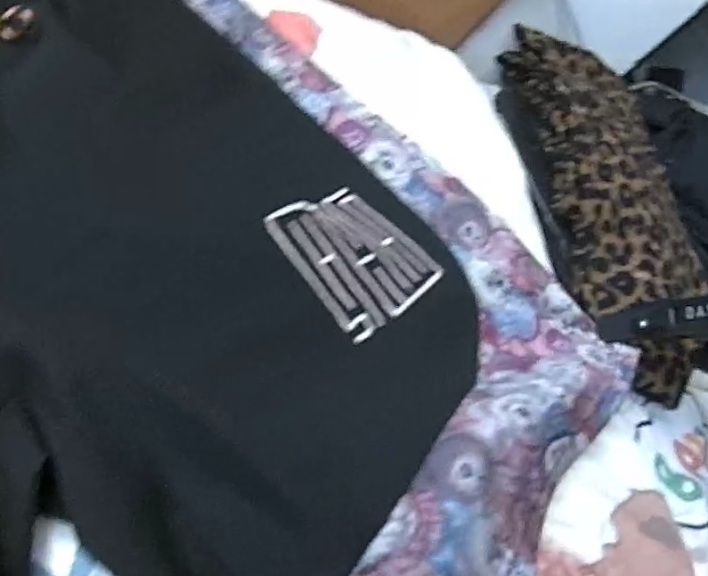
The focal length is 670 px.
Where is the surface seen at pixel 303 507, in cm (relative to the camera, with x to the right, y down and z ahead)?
(-1.9, 8.3, 24.2)

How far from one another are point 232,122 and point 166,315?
151 mm

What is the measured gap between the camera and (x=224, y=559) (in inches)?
8.42

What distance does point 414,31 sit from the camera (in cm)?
60.4

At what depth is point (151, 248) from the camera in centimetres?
27.6

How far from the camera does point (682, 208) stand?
27.33 inches

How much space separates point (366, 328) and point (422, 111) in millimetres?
250

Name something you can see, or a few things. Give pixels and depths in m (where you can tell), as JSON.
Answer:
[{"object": "teddy-bear print cloth", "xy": [503, 384]}, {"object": "leopard-print garment", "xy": [610, 188], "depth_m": 0.479}]

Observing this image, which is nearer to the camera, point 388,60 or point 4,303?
point 4,303

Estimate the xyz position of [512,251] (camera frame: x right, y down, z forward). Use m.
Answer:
(0.100, -0.025, 0.414)

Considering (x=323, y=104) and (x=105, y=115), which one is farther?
(x=323, y=104)

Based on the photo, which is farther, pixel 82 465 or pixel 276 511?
pixel 276 511

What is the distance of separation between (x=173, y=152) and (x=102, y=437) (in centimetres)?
17.1

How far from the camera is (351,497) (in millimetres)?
256

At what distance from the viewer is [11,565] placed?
17.3 cm

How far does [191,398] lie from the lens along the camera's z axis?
9.48 inches

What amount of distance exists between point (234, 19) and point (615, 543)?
41.1 centimetres

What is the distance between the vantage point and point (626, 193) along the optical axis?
48.9cm
